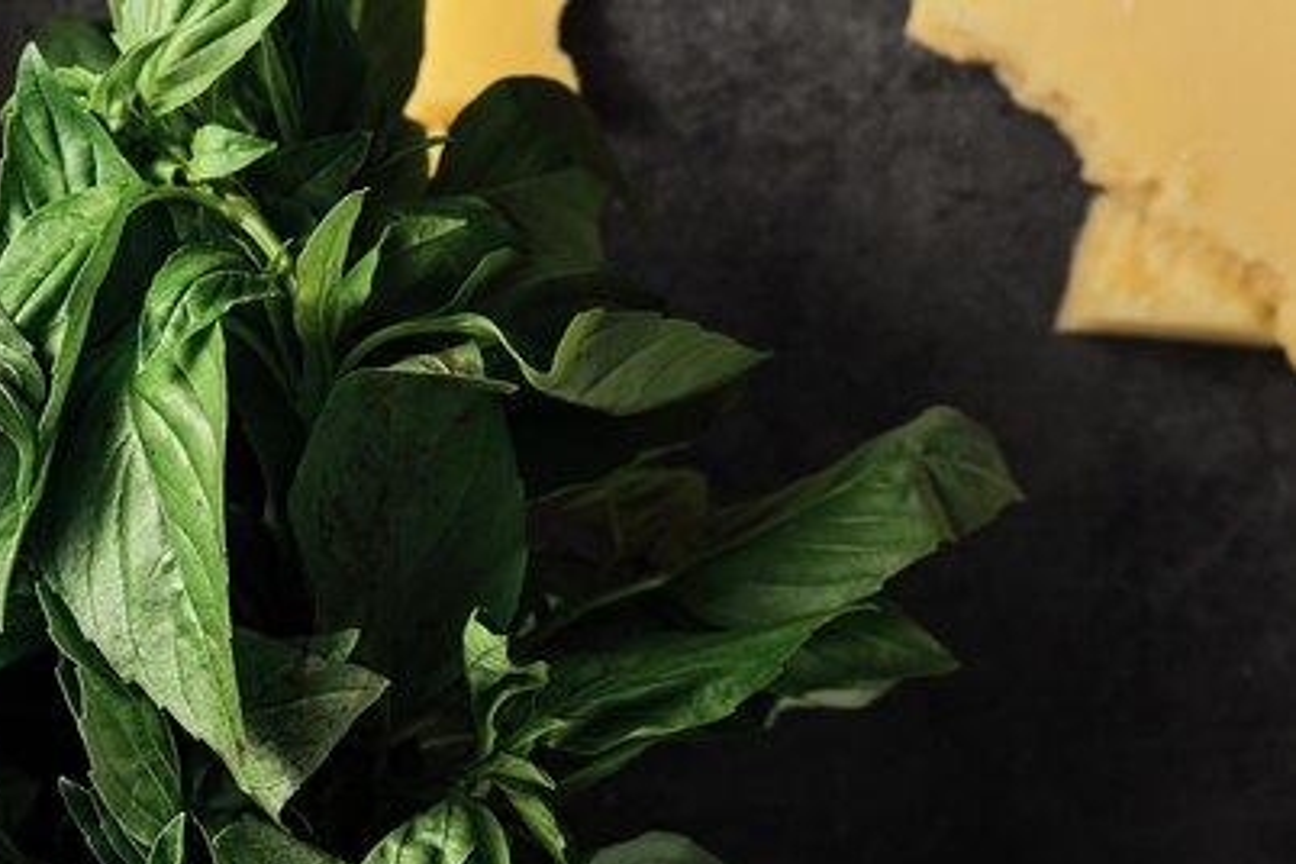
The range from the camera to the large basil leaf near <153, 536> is 574 mm.
